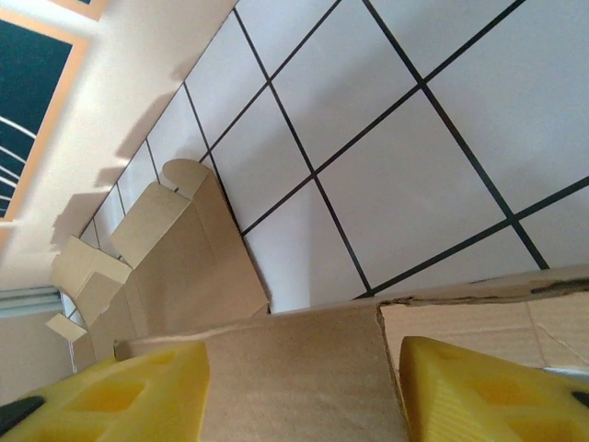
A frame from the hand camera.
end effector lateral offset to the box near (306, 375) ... 1 mm right.
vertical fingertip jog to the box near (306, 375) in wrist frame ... 7 mm down.
